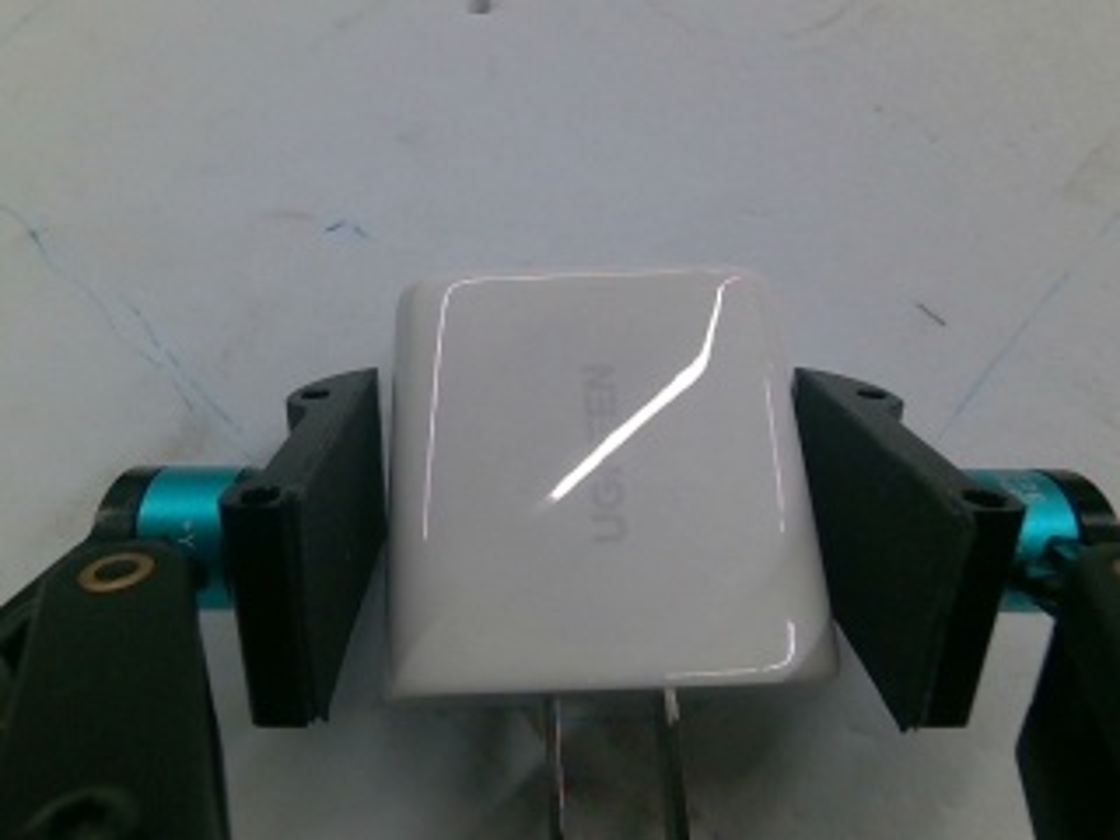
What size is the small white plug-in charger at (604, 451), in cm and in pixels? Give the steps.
Actual size ≈ 4.5 cm
Edges: (598, 273), (614, 686)
Apparent size = sqrt((614 - 598)^2 + (686 - 273)^2) = 413 px
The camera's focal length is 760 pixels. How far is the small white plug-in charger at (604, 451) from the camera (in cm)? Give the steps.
Distance from the camera = focal length * actual size / apparent size = 760 * 4.5 / 413 = 8.3 cm
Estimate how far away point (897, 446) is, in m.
0.074
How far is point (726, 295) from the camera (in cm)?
8.7
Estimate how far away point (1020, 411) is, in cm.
11.2
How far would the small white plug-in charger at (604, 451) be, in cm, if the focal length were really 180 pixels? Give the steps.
Distance from the camera = focal length * actual size / apparent size = 180 * 4.5 / 413 = 2.0 cm
